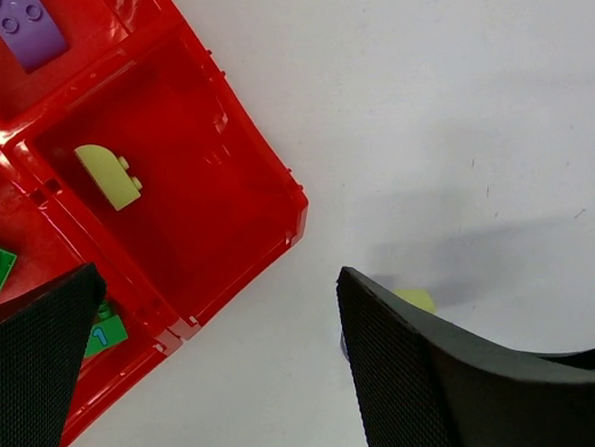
From the camera's view, can you rule out the purple brick at (x=16, y=13) being to the right of the yellow-green brick at (x=110, y=175)? Format: JSON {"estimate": "yes"}
Bucketing x into two bins where bin 0 is the left half, which does the purple brick at (x=16, y=13) fall in, column 1 or column 0? Format: JSON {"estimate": "column 0"}
